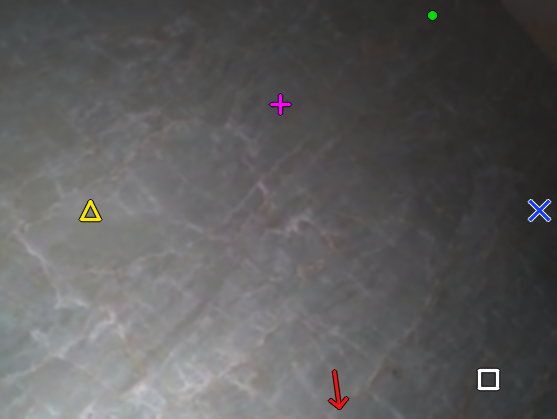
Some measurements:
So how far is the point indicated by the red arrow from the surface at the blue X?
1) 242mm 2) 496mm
1)
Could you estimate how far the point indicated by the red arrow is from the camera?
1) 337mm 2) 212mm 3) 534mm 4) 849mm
1)
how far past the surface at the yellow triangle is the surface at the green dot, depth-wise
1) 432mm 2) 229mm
2)
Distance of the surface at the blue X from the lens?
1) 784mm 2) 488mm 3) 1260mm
2)
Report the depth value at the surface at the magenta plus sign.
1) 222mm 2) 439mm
2)
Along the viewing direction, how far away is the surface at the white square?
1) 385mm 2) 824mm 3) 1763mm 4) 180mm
1)
